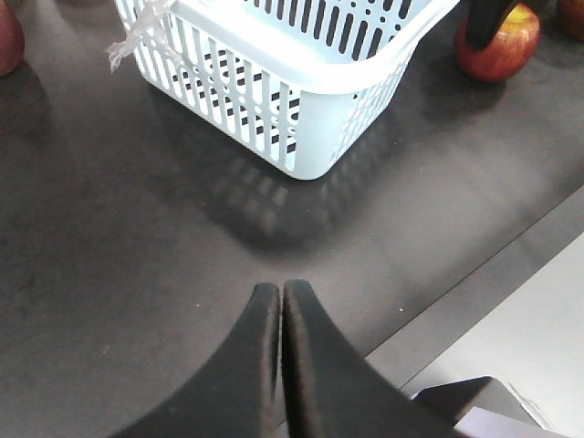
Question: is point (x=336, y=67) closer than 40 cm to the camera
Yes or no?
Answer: yes

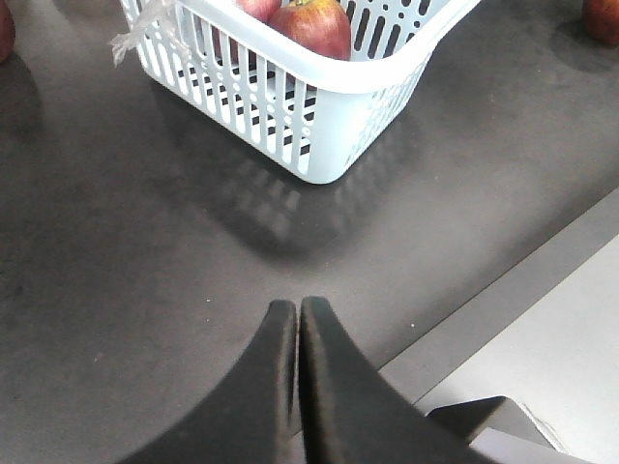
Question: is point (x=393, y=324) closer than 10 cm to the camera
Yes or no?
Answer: no

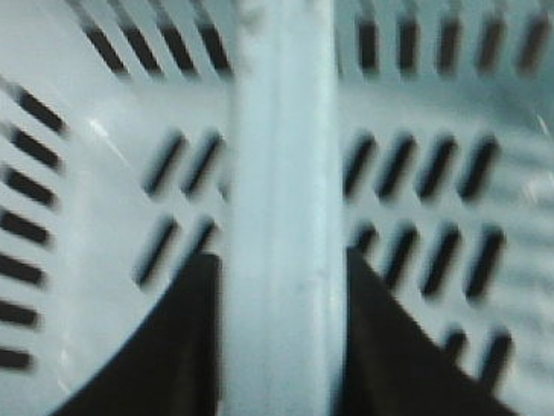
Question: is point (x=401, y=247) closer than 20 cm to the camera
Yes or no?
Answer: no

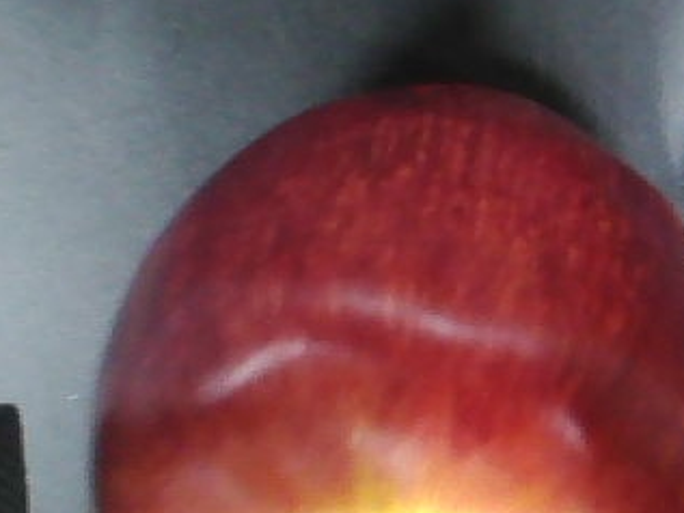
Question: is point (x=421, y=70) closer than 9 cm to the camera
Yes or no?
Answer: no

